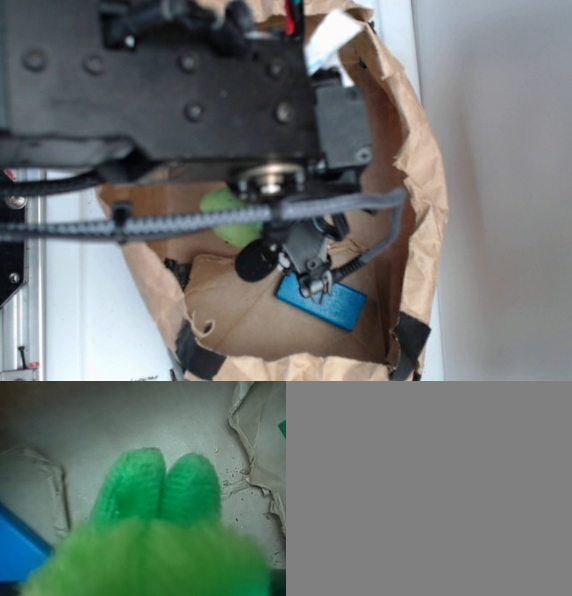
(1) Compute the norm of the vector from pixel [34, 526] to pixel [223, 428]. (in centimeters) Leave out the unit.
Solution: 12.1
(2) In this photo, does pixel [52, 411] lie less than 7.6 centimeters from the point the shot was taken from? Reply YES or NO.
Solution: NO.
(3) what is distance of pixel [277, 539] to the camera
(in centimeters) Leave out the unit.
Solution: 17.4
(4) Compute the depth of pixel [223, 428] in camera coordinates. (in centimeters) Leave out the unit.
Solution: 18.3
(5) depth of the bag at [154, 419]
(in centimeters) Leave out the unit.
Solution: 18.4
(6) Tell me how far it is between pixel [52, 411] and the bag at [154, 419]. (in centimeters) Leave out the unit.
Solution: 5.9
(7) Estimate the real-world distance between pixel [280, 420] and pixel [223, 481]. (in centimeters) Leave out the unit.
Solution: 4.6
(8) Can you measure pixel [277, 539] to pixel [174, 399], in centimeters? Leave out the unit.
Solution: 9.7
